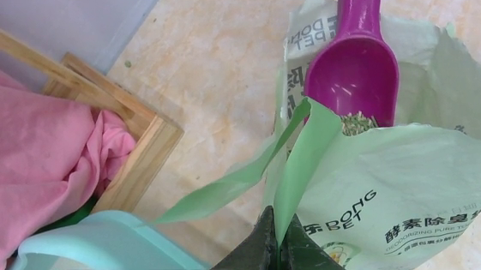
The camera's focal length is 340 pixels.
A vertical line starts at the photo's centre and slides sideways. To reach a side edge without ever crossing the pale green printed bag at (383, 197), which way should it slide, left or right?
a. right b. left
b. left
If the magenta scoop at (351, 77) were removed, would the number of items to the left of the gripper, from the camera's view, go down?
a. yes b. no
b. no
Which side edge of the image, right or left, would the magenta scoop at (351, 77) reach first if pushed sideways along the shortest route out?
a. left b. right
b. right
